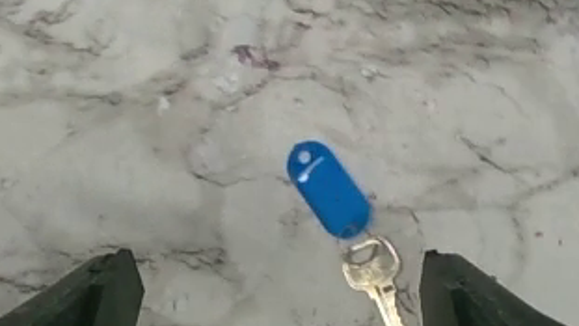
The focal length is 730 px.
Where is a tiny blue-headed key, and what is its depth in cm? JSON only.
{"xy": [317, 172], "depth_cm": 32.7}
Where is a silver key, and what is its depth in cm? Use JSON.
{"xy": [369, 261], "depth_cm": 32.1}
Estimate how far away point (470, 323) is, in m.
0.109
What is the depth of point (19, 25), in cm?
38.1
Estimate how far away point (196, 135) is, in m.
0.349
